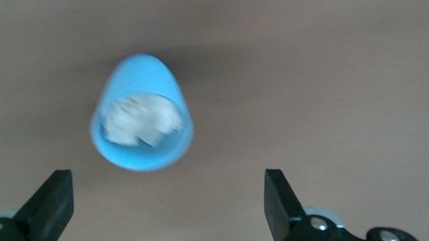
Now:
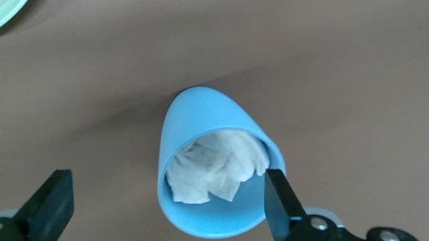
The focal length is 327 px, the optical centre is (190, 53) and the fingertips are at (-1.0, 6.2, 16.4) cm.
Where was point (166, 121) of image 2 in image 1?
[109, 80]
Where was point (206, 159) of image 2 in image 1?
[139, 113]
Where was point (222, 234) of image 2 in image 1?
[143, 169]
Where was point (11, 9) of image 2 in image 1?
out of view
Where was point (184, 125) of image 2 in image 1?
[122, 86]
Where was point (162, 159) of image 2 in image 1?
[99, 109]
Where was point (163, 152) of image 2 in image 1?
[101, 104]
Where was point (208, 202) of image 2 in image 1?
[137, 146]
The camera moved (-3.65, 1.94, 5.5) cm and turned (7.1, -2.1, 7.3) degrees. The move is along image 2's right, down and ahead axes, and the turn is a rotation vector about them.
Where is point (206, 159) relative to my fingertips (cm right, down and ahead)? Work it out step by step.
Match in image 1: (139, 113)
Lens distortion: small
Without the rotation = (139, 113) rotated by (-7.1, 2.1, -7.3) degrees = (161, 161)
Disparity in x = 161 − 206 = -45 px
Pixels from centre = 161 − 190 = -29 px
Depth = (focal length × move right − pixels from centre × move ahead) / disparity = (327 × (-3.65) − (-29) × 5.5) / (-45) = (-1193.55 − (-159.5)) / (-45) = -1034.05 / (-45) = 23.0 cm
Right of the camera = (x − centre x) × depth / focal length = (206 − 190) × 23.0 / 327 = 1.1 cm
Down from the camera = (y − centre y) × depth / focal length = (159 − 53) × 23.0 / 327 = 7.5 cm
From the fingertips = (right, down, depth) − fingertips = (1.1, 7.5, 23.0) − (-1.0, 6.2, 16.4) = (2.1, 1.3, 6.6) cm
Between the fingers? no
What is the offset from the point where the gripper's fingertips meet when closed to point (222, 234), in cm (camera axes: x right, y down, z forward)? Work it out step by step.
Match in image 1: (143, 169)
Lens distortion: small
Without the rotation = (143, 169) rotated by (-7.1, 2.1, -7.3) degrees = (171, 221)
Disparity in x = 171 − 222 = -51 px
Pixels from centre = 171 − 190 = -19 px
Depth = (focal length × move right − pixels from centre × move ahead) / disparity = (327 × (-3.65) − (-19) × 5.5) / (-51) = (-1193.55 − (-104.5)) / (-51) = -1089.05 / (-51) = 21.4 cm
Right of the camera ≈ 2.1 cm
Down from the camera ≈ 12.0 cm
From the fingertips = (right, down, depth) − fingertips = (2.1, 12.0, 21.4) − (-1.0, 6.2, 16.4) = (3.1, 5.8, 5.0) cm
Between the fingers? no
